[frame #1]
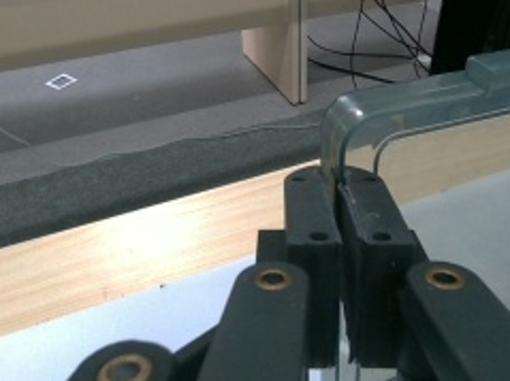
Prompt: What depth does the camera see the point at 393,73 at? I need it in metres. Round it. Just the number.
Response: 1.9

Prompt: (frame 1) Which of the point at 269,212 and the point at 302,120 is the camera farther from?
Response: point at 302,120

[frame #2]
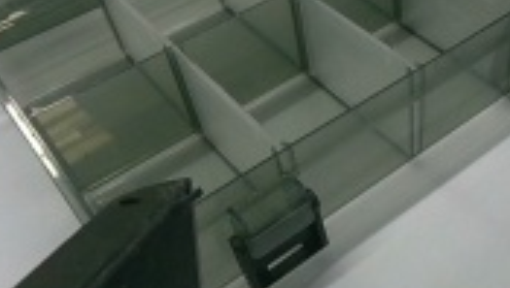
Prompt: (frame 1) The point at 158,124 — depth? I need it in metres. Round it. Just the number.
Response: 1.7

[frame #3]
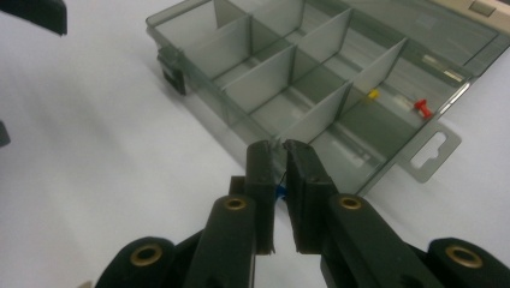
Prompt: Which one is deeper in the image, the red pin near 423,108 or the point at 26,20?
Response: red pin near 423,108

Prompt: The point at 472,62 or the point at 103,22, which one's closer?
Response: point at 472,62

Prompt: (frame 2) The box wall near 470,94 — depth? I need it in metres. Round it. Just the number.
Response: 0.2

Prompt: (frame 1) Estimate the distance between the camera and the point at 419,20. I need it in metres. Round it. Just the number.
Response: 1.9

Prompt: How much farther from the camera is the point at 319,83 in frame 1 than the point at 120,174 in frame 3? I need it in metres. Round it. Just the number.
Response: 1.7

